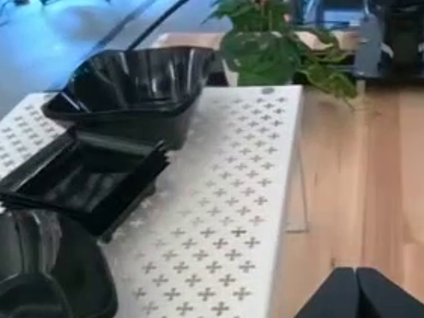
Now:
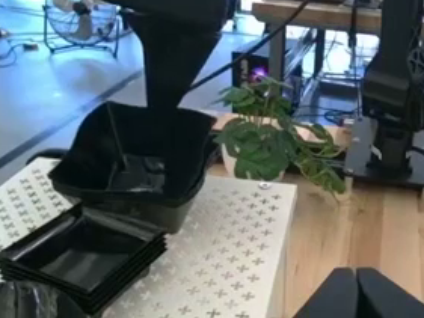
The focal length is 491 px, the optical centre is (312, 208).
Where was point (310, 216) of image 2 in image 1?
[323, 125]
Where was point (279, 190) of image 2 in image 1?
[284, 93]
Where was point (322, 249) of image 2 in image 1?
[339, 159]
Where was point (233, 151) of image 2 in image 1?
[233, 65]
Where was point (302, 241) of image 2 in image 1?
[318, 152]
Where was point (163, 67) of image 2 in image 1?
moved
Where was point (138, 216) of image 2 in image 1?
[135, 134]
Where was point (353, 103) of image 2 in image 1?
[360, 12]
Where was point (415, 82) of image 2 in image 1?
out of view
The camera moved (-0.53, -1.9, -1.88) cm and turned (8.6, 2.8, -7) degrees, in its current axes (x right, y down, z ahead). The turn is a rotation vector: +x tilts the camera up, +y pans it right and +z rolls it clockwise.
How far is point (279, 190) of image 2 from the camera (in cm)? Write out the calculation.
In image 1: (284, 93)
Lens distortion: small
Corrected for the turn = (284, 93) rotated by (-8.6, -2.8, 7) degrees = (270, 164)
Disparity in y = 164 - 190 = -26 px
Pixels from centre = 164 - 208 = -44 px
Depth = (focal length * move down - pixels from centre * move ahead) / disparity = (491 * (-1.9) - (-44) * (-1.88)) / (-26) = (-932.9 - 82.72) / (-26) = -1015.62 / (-26) = 39.1 cm
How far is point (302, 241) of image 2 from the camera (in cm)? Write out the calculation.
In image 1: (318, 152)
Lens distortion: small
Corrected for the turn = (318, 152) rotated by (-8.6, -2.8, 7) degrees = (296, 225)
Disparity in y = 225 - 241 = -16 px
Pixels from centre = 225 - 208 = 17 px
Depth = (focal length * move down - pixels from centre * move ahead) / disparity = (491 * (-1.9) - 17 * (-1.88)) / (-16) = (-932.9 - (-31.96)) / (-16) = -900.94 / (-16) = 56.3 cm
